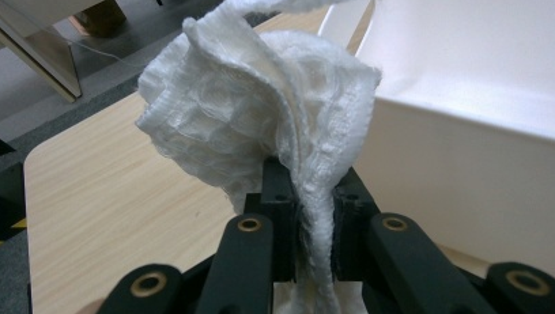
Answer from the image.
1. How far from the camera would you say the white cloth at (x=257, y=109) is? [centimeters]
~9.2 centimeters
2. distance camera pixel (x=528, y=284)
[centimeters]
~5.4 centimeters
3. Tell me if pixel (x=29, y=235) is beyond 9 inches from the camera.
yes
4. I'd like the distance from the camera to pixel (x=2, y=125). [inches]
~58.3 inches
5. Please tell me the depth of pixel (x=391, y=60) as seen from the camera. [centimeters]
~28.9 centimeters
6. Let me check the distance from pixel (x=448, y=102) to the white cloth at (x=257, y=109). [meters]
~0.253 meters
